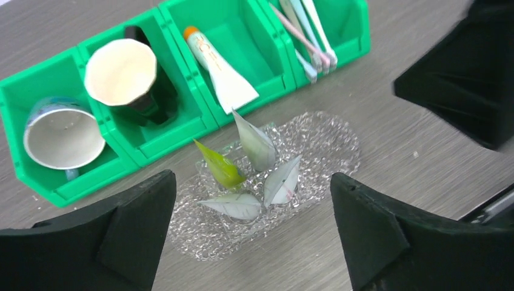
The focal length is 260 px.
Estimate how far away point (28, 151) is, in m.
0.297
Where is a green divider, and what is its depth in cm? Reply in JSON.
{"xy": [52, 79], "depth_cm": 35.8}
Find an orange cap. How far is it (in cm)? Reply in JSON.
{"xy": [191, 30], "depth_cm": 40.0}
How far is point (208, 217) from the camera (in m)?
0.359
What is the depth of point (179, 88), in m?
0.403
